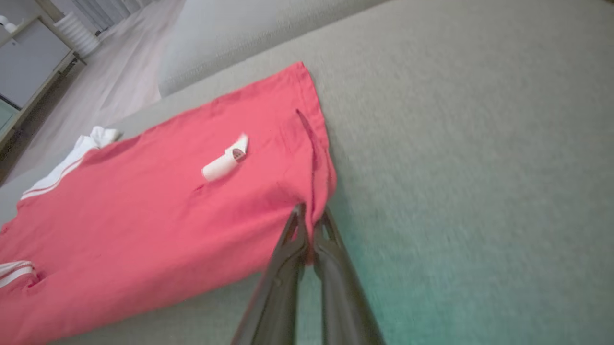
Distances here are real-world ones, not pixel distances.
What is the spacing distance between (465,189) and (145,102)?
5.191 feet

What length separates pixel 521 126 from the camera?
5.97 inches

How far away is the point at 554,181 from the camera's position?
0.426ft

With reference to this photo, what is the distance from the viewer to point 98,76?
1882mm

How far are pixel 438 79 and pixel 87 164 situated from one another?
395 millimetres

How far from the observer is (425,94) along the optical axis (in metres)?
0.187

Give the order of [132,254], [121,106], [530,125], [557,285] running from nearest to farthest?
[557,285], [530,125], [132,254], [121,106]

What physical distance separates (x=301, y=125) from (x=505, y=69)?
16.6cm

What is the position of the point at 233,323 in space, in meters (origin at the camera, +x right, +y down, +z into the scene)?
(-0.046, 0.082, 0.145)

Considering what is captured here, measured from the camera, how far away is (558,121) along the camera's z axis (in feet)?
0.480

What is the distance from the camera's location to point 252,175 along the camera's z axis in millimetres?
178

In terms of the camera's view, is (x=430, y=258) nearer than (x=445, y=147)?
Yes

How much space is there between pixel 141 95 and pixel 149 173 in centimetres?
148.6

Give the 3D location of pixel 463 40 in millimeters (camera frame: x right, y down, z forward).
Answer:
(142, -138, 210)

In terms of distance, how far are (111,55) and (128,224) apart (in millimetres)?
2797

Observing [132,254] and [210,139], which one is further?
[210,139]

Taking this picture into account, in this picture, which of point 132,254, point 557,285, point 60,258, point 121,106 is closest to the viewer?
point 557,285

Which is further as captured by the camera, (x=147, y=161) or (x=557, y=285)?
(x=147, y=161)

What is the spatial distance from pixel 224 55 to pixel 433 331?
0.534 metres

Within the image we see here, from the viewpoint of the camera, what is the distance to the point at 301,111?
20.6 centimetres

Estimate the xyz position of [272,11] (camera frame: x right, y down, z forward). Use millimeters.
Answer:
(-66, -347, 447)

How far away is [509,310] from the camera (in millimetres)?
111

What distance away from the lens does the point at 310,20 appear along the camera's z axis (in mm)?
430
